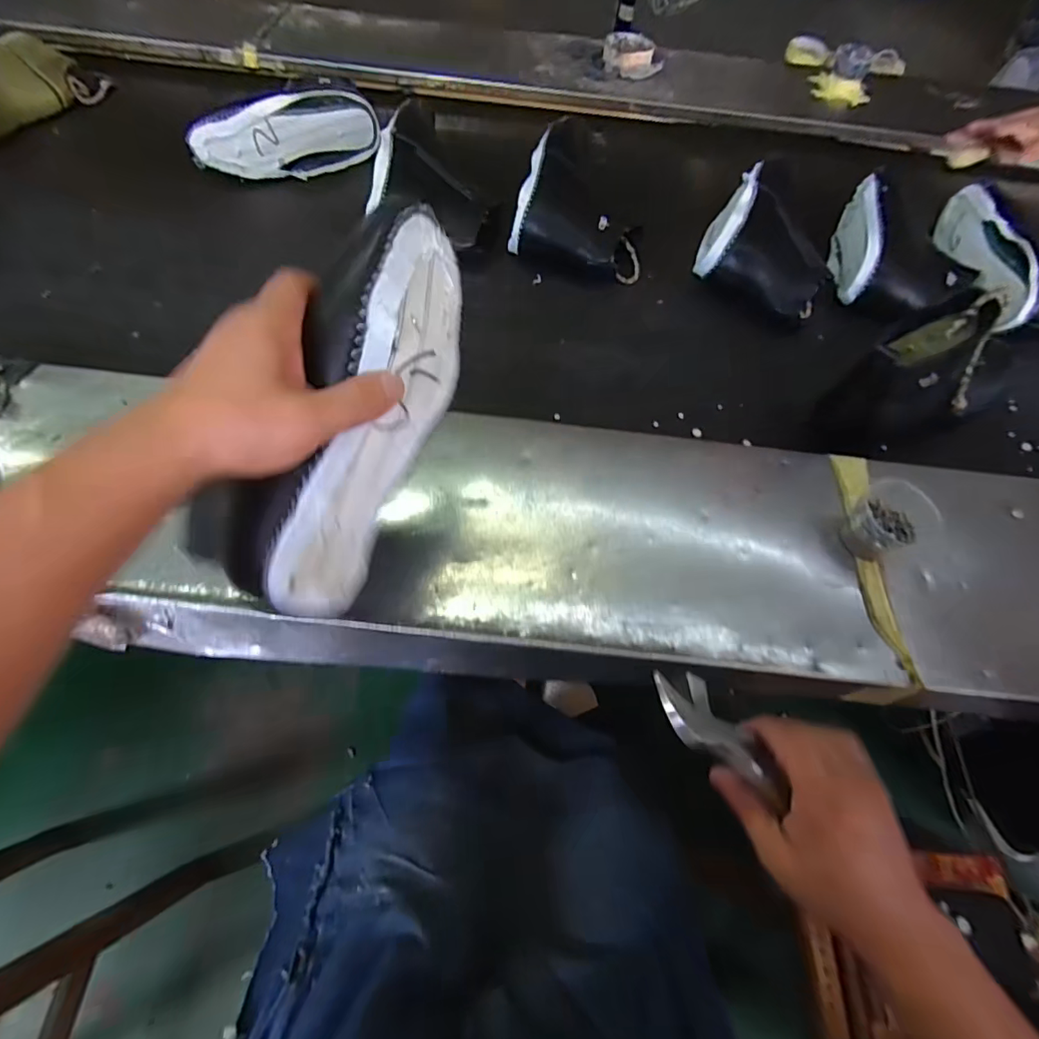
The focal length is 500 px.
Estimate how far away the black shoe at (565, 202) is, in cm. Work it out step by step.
Edge pixels: (573, 119), (573, 274)
Physical size across the view ~ 22.0 cm
Size in pixels = 274 - 119 = 155 px
Distance = focal length * physical size / size in pixels = 500 * 22.0 / 155 = 71.0 cm
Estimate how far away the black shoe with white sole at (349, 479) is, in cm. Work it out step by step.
Edge pixels: (450, 241), (243, 593)
Physical size across the view ~ 25.0 cm
Size in pixels = sqrt((450 - 243)**2 + (593 - 241)**2) = 408 px
Distance = focal length * physical size / size in pixels = 500 * 25.0 / 408 = 30.6 cm
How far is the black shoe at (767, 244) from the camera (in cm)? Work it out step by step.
Edge pixels: (763, 162), (697, 277)
Physical size across the view ~ 17.9 cm
Size in pixels = sqrt((763 - 697)**2 + (277 - 162)**2) = 133 px
Distance = focal length * physical size / size in pixels = 500 * 17.9 / 133 = 67.3 cm
